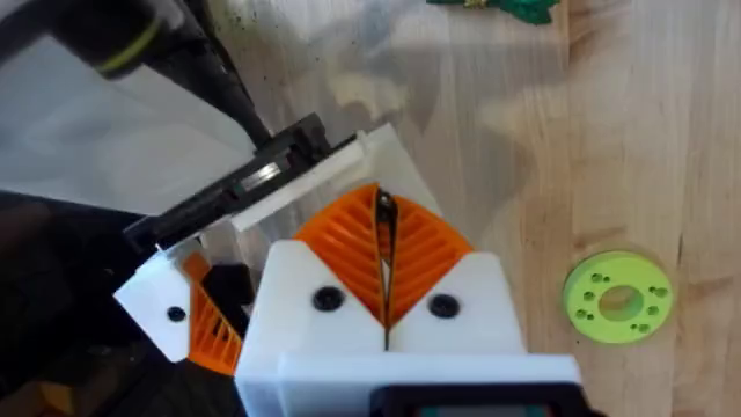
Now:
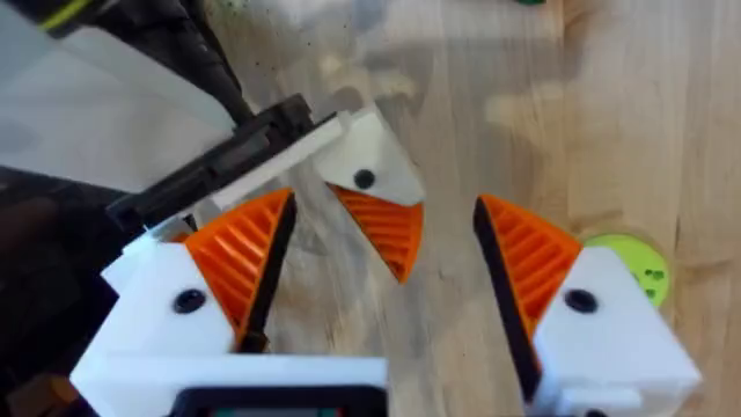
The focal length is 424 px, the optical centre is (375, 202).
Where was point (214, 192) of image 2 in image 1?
[233, 213]
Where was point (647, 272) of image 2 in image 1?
[651, 289]
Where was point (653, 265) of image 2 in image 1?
[656, 282]
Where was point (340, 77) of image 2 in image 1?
[348, 91]
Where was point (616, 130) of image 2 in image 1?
[620, 148]
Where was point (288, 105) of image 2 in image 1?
[307, 127]
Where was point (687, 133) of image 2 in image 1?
[689, 152]
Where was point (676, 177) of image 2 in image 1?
[679, 195]
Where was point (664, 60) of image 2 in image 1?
[667, 81]
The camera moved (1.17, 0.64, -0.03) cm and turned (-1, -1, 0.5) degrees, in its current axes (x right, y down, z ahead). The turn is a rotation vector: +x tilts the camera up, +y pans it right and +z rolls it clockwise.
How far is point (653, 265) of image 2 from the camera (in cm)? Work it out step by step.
In image 1: (656, 282)
Lens distortion: small
Corrected for the turn = (656, 282) rotated by (1, 1, -0.5) degrees = (667, 273)
Disparity in x = 667 − 653 = 14 px
Pixels from centre = 667 − 375 = 292 px
Depth = (focal length × move right − pixels from centre × move ahead) ÷ disparity = (424 × 1.17 − 292 × (-0.03)) ÷ 14 = (496.08 − (-8.76)) ÷ 14 = 504.84 ÷ 14 = 36.1 cm
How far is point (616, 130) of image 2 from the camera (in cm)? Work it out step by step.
In image 1: (620, 148)
Lens distortion: small
Corrected for the turn = (620, 148) rotated by (1, 1, -0.5) degrees = (630, 138)
Disparity in x = 630 − 616 = 14 px
Pixels from centre = 630 − 375 = 255 px
Depth = (focal length × move right − pixels from centre × move ahead) ÷ disparity = (424 × 1.17 − 255 × (-0.03)) ÷ 14 = (496.08 − (-7.65)) ÷ 14 = 503.73 ÷ 14 = 36.0 cm
